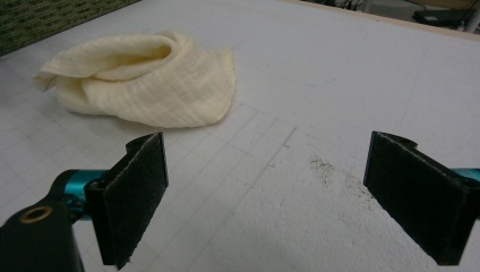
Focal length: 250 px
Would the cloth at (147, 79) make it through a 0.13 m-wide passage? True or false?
True
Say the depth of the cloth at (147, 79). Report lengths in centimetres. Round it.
Approx. 20 cm
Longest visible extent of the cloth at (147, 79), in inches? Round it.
Approx. 6 in
